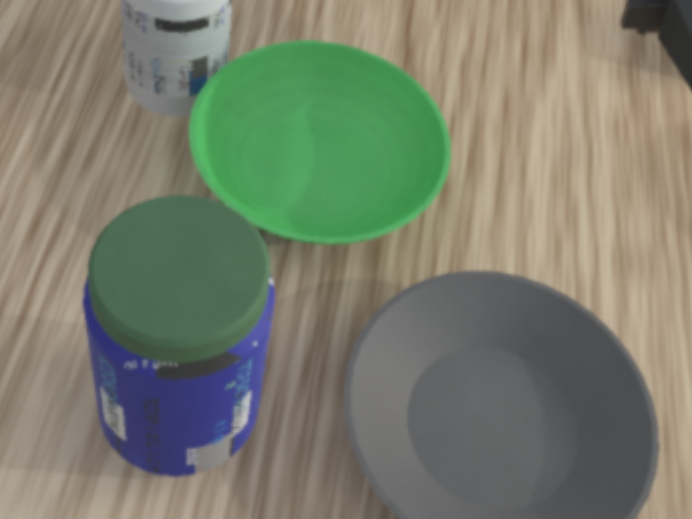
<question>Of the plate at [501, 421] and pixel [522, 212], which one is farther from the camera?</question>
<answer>pixel [522, 212]</answer>
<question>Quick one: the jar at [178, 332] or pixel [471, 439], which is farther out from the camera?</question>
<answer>pixel [471, 439]</answer>
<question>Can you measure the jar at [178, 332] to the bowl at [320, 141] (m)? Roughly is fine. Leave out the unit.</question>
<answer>0.22</answer>
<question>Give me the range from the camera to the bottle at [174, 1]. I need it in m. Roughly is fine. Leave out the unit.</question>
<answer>0.47</answer>
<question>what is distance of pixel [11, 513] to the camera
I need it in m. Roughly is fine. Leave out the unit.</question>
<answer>0.42</answer>
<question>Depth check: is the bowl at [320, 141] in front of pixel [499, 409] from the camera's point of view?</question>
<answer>no</answer>
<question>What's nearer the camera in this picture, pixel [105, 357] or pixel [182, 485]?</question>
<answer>pixel [105, 357]</answer>
